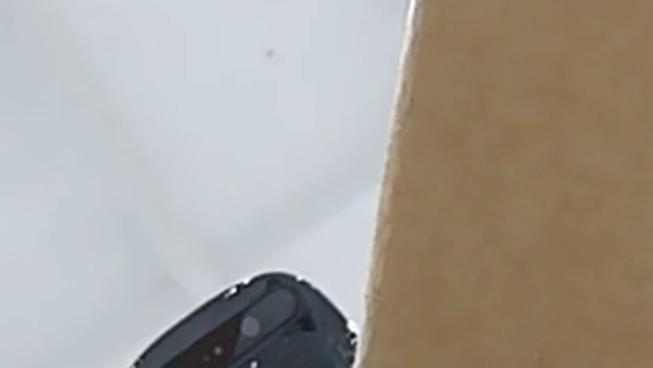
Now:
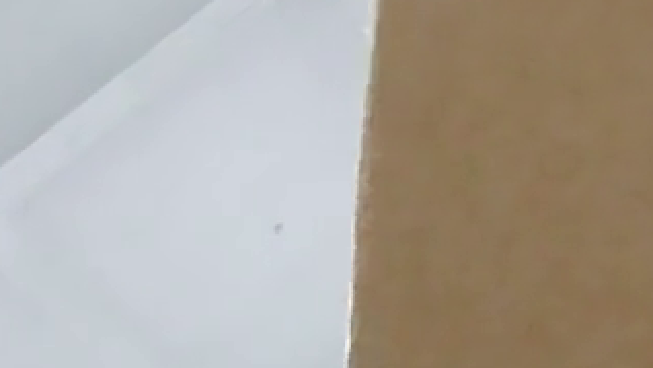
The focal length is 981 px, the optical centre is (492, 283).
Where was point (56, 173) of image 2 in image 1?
out of view
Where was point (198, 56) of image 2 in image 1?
out of view
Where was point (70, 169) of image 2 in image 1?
out of view
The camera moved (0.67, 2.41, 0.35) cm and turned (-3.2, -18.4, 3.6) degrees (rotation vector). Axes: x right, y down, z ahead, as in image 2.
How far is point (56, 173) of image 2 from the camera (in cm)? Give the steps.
Same point in image 1: out of view, so can't triangulate
Estimated depth: about 417.2 cm
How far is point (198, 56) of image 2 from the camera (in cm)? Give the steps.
Same point in image 1: out of view, so can't triangulate
Estimated depth: about 405.2 cm
